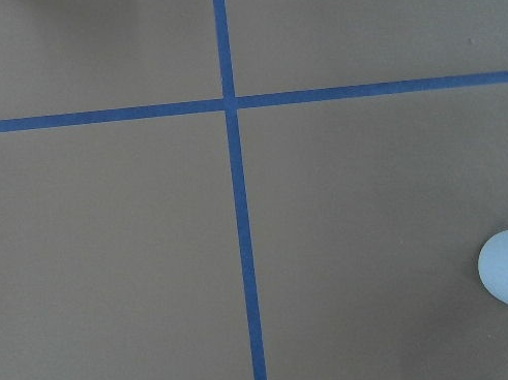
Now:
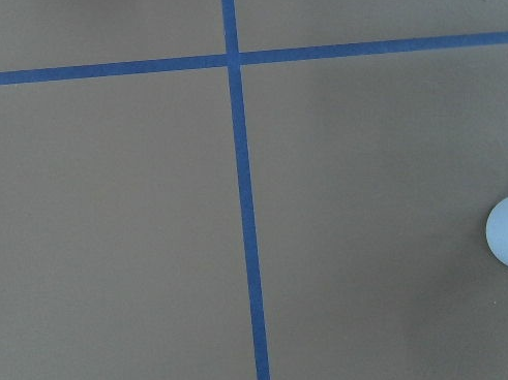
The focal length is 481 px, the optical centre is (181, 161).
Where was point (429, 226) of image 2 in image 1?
[423, 262]
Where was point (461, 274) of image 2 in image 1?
[456, 308]
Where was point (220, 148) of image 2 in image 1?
[219, 188]
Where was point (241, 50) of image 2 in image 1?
[238, 94]
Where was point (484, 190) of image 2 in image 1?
[476, 226]
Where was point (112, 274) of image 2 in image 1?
[116, 311]
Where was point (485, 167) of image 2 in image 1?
[476, 204]
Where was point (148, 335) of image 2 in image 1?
[152, 370]
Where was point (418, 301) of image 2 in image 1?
[414, 335]
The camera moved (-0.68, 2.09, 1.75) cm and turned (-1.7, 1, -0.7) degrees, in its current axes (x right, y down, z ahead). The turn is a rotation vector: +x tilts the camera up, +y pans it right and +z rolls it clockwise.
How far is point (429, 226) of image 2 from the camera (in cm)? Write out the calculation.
In image 1: (423, 262)
Lens distortion: small
Corrected for the turn = (423, 262) rotated by (1.7, -1, 0.7) degrees = (410, 249)
Shift in y = 249 − 226 = 23 px
Pixels from centre = 249 − 161 = 88 px
Depth = (focal length × move down − pixels from centre × move ahead) / shift = (481 × 2.09 − 88 × 1.75) / 23 = (1005.29 − 154) / 23 = 851.29 / 23 = 37.0 cm
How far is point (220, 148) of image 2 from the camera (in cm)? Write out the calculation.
In image 1: (219, 188)
Lens distortion: small
Corrected for the turn = (219, 188) rotated by (1.7, -1, 0.7) degrees = (210, 174)
Shift in y = 174 − 148 = 26 px
Pixels from centre = 174 − 161 = 13 px
Depth = (focal length × move down − pixels from centre × move ahead) / shift = (481 × 2.09 − 13 × 1.75) / 26 = (1005.29 − 22.75) / 26 = 982.54 / 26 = 37.8 cm
